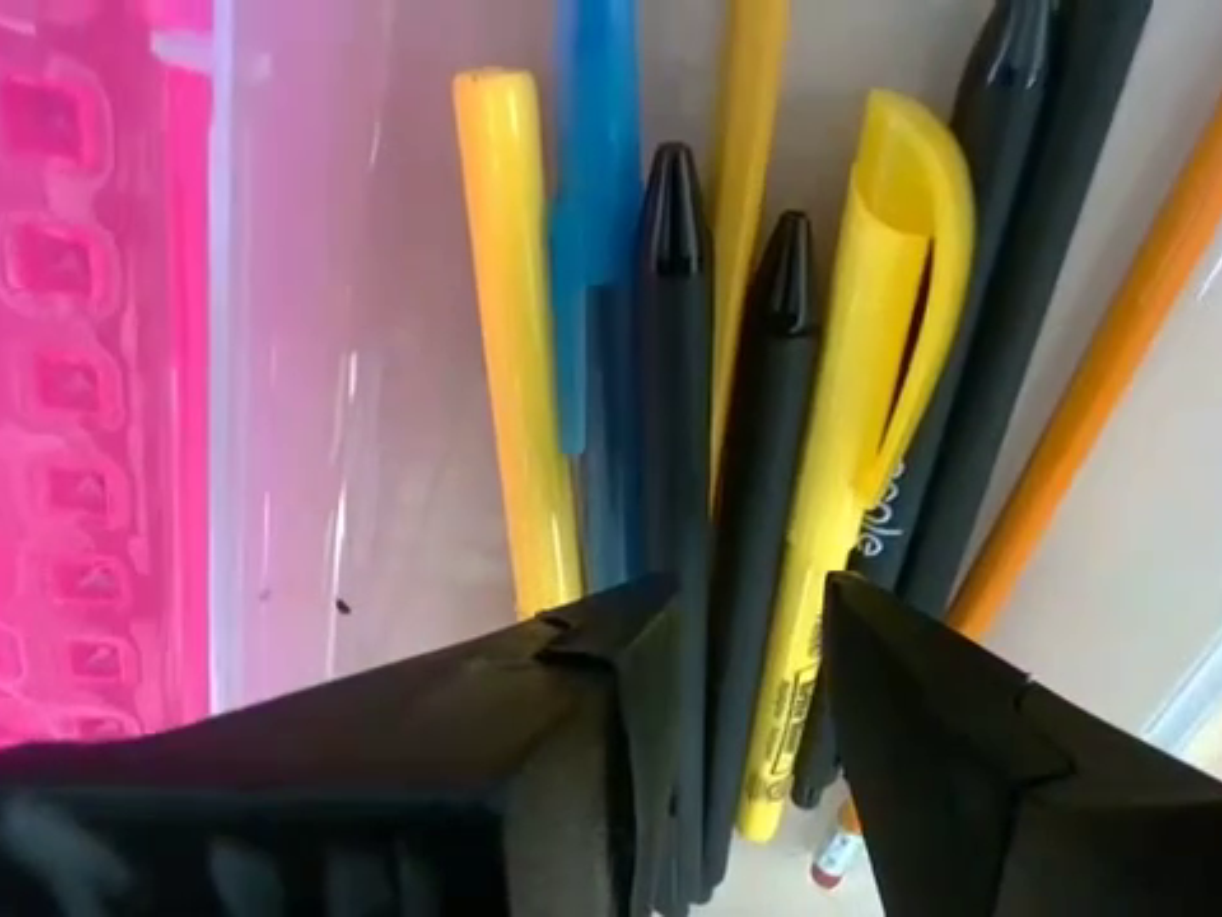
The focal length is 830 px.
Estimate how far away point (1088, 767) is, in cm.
6.1
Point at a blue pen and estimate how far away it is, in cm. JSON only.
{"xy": [591, 207], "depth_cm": 10.4}
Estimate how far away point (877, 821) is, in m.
0.086
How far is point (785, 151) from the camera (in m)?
0.109
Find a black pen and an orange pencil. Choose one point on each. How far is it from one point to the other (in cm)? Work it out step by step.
Black pen: pixel (759, 510), depth ≈ 12.6 cm
Orange pencil: pixel (1154, 281), depth ≈ 12.1 cm
Offset across the image ≈ 6.7 cm
Depth offset = 12.6 − 12.1 = 0.5 cm
Straight-line distance = √(offset across the image² + depth offset²) = √(6.7² + 0.5²) = 6.7 cm
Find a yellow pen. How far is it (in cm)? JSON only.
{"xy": [510, 332], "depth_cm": 10.8}
